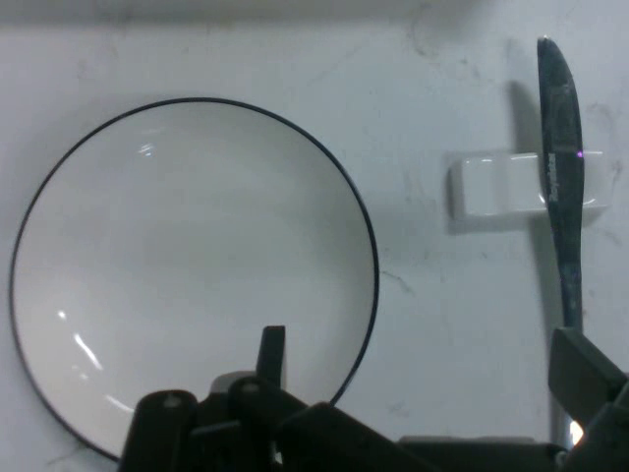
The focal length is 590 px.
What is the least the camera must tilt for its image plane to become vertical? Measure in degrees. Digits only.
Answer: 82
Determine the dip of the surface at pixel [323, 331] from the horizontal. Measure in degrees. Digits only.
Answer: 1
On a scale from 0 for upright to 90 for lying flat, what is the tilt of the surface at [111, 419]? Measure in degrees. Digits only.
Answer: 47
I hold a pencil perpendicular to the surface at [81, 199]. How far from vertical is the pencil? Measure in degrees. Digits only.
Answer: 27
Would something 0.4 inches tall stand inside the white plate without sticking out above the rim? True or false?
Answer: true
